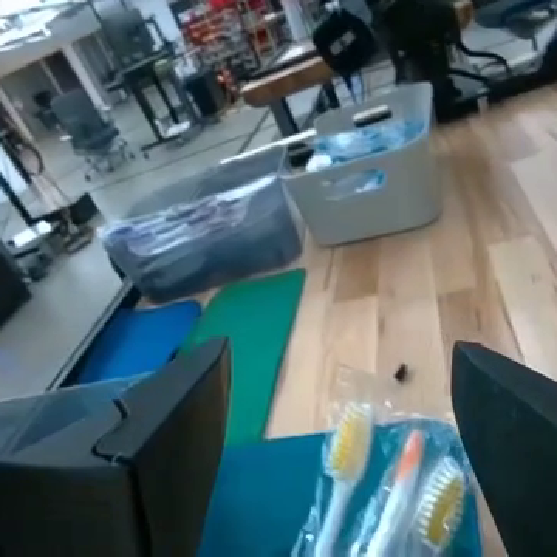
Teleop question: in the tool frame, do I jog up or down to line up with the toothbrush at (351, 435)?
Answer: down
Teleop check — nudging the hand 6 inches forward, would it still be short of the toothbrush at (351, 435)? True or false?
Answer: false
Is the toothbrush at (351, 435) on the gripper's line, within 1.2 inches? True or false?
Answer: false
